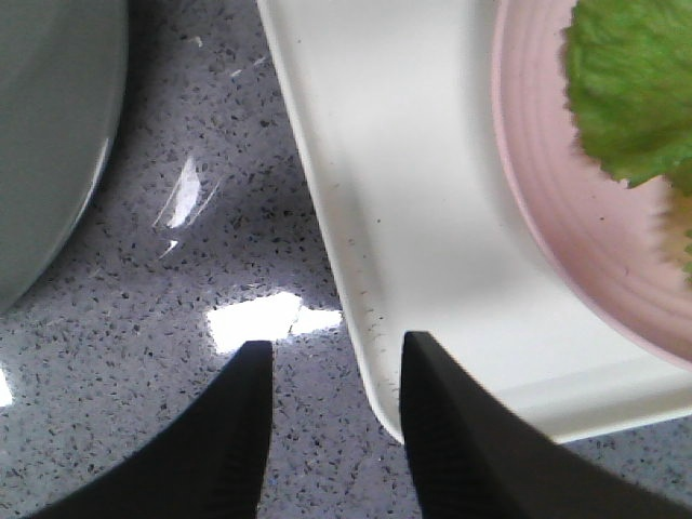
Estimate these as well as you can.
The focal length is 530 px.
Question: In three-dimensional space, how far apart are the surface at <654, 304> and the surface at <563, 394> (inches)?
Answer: Approx. 1.8 inches

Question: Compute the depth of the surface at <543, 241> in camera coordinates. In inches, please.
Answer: Approx. 6.7 inches

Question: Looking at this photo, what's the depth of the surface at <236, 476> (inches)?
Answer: Approx. 3.2 inches

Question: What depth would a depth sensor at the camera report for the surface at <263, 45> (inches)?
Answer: Approx. 7.9 inches

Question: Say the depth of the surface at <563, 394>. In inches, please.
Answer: Approx. 7.7 inches

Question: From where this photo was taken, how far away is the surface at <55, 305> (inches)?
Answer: Approx. 8.5 inches

